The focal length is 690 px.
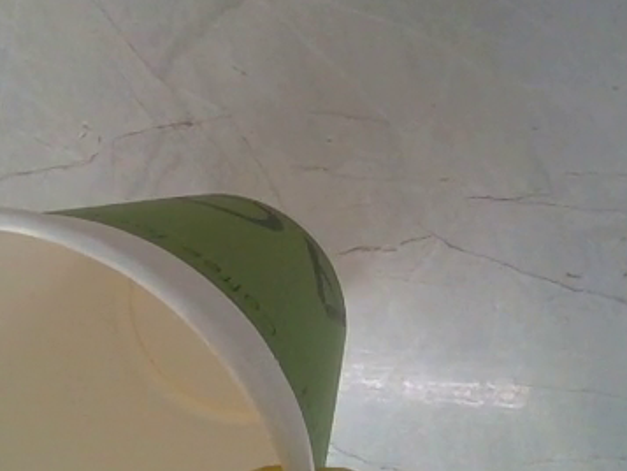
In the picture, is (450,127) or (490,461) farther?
(490,461)

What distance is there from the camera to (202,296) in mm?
82

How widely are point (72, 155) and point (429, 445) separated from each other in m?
0.152

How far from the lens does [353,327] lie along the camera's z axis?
22.3 cm

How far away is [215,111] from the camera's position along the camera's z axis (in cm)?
21.3

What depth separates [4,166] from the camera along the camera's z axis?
232 mm

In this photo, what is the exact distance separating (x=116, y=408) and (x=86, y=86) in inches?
4.24

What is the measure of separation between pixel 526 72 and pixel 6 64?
16.2 centimetres

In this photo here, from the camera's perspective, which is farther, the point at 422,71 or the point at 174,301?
the point at 422,71

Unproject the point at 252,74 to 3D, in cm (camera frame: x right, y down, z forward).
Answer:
(-1.9, -4.8, 20.8)

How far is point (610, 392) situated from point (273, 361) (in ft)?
0.539

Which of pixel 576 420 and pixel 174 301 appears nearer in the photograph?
pixel 174 301

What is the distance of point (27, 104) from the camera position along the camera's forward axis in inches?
8.81

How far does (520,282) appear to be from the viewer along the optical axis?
0.210 m

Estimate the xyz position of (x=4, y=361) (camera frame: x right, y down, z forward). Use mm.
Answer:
(-63, 26, 138)

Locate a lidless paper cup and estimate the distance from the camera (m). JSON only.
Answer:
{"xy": [6, 401], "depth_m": 0.139}

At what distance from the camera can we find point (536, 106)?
19.5 cm

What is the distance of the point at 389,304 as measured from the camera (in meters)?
0.219
